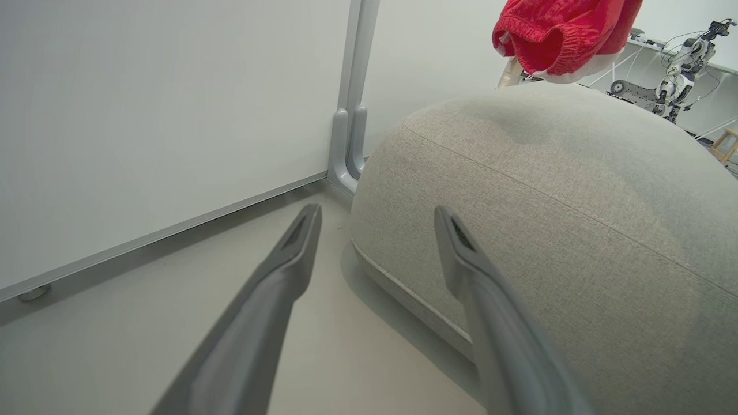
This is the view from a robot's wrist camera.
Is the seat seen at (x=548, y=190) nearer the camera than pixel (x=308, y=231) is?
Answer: No.
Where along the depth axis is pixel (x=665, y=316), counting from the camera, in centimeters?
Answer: 23.8 centimeters.
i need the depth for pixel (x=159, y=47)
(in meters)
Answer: 0.344 meters.
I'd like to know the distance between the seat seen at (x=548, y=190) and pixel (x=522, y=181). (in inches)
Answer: 1.0 inches.
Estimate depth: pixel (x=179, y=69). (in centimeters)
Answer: 37.3 centimeters.
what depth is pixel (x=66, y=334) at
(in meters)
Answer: 0.373 meters.
